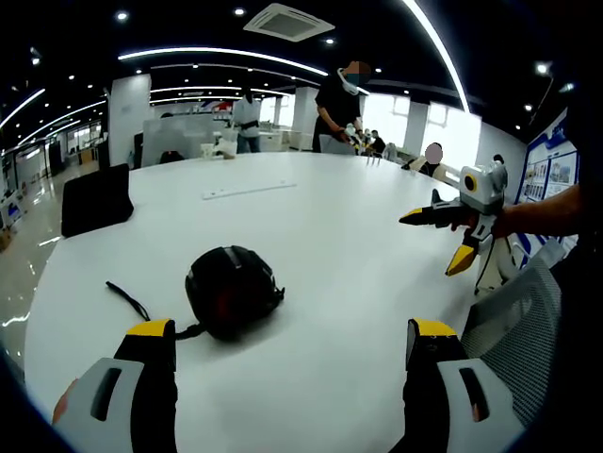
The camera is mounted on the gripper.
Which is the more distant of the surface at (x=182, y=277) and the surface at (x=183, y=139)? From the camera's viewpoint, the farther of the surface at (x=182, y=277) and the surface at (x=183, y=139) is the surface at (x=183, y=139).
How much distance separates the camera from the surface at (x=231, y=78)? No need to be exact. The camera is separated from the surface at (x=231, y=78) by 462 cm.
Along the viewing direction, how far away is the person at (x=339, y=93)? No need to be exact. If something is missing from the image, reply N/A. In camera coordinates, the person at (x=339, y=93) has a depth of 140 cm.
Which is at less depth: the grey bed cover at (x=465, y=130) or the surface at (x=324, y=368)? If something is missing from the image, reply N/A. N/A
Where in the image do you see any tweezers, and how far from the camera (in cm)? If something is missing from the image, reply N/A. N/A
